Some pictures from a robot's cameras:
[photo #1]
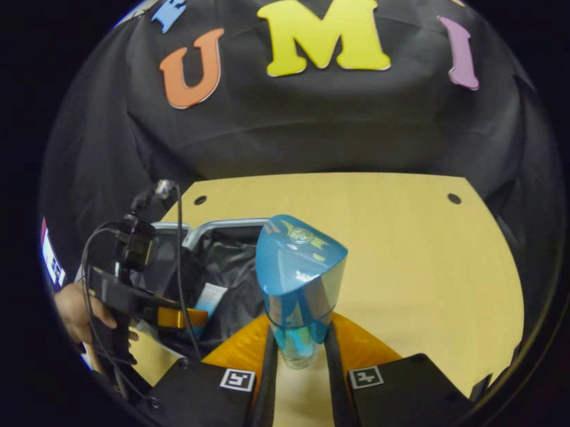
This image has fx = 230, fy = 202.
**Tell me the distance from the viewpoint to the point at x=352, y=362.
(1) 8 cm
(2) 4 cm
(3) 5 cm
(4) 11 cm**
(1) 8 cm

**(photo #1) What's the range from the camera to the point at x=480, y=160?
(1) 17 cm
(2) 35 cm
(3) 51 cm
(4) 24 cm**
(3) 51 cm

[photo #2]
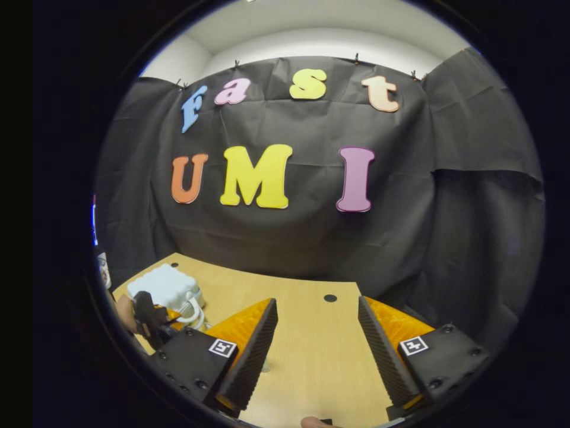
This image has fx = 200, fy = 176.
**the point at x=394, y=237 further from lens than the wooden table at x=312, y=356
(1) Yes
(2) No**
(1) Yes

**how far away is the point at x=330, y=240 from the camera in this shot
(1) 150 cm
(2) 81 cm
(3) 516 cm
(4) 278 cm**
(2) 81 cm

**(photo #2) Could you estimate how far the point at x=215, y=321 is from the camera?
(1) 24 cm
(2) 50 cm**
(2) 50 cm

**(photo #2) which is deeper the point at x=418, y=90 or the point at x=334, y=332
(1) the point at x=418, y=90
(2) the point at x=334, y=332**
(1) the point at x=418, y=90

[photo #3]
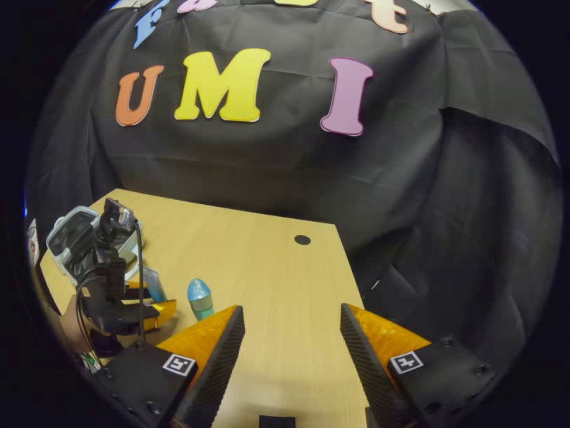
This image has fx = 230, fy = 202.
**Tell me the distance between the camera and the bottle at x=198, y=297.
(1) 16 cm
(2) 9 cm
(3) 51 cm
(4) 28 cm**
(4) 28 cm

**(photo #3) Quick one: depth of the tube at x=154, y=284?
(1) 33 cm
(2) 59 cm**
(1) 33 cm

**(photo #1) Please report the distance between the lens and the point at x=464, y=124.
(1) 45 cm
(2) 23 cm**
(1) 45 cm

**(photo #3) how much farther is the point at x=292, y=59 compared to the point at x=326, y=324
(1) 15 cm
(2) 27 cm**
(1) 15 cm

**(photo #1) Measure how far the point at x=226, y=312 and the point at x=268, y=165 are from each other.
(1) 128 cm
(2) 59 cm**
(2) 59 cm

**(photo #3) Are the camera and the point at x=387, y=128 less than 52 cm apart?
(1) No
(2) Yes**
(1) No

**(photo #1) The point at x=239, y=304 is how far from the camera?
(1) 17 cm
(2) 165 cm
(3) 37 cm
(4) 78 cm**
(3) 37 cm

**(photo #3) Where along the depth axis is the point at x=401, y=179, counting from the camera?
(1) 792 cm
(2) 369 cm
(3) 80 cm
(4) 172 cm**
(3) 80 cm

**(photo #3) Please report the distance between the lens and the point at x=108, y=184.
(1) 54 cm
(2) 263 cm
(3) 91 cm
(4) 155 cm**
(3) 91 cm

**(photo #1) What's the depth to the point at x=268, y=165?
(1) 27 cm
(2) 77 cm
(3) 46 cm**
(2) 77 cm

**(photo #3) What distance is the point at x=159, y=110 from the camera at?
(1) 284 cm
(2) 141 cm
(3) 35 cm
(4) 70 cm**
(4) 70 cm

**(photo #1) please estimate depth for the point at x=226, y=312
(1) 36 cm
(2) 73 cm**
(1) 36 cm

